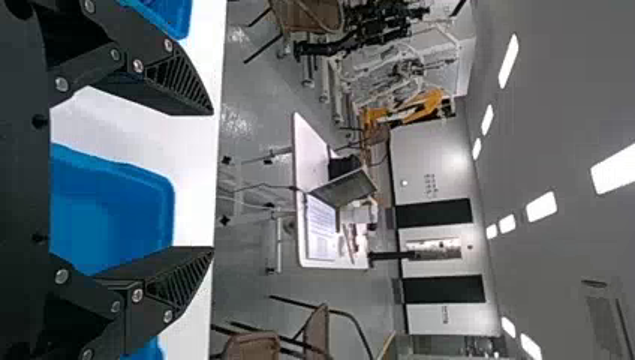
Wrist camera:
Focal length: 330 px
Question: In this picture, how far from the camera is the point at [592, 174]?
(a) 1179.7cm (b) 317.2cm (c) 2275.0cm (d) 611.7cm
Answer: (b) 317.2cm

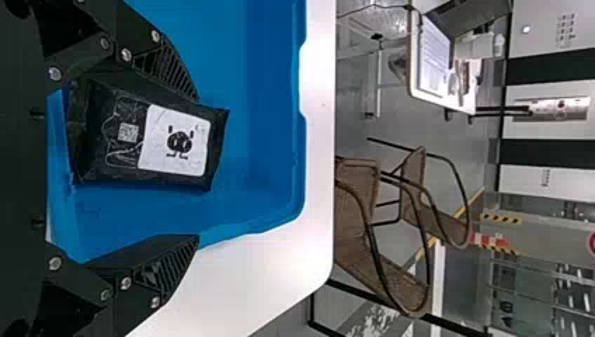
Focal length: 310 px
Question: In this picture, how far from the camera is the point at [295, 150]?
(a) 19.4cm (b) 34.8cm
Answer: (b) 34.8cm

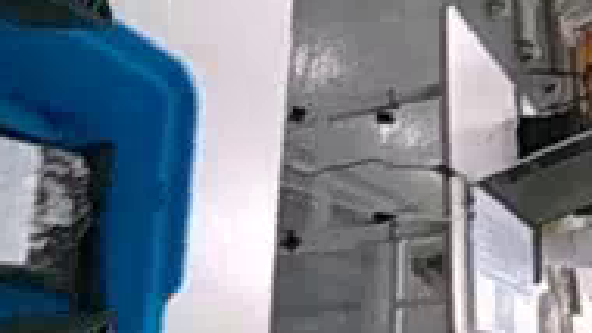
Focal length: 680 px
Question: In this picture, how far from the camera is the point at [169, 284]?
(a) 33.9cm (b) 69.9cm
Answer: (a) 33.9cm

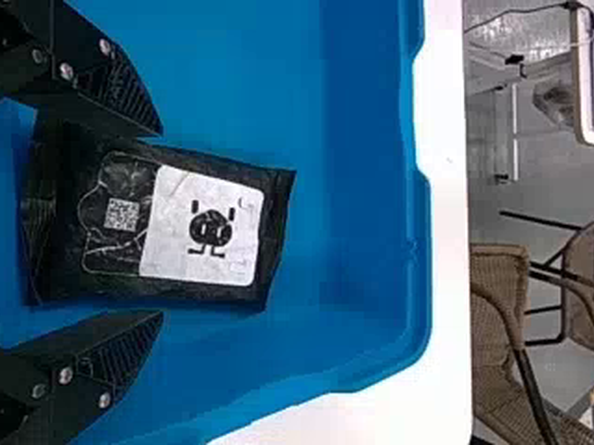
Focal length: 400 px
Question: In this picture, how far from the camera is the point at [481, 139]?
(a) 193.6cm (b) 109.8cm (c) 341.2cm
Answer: (a) 193.6cm

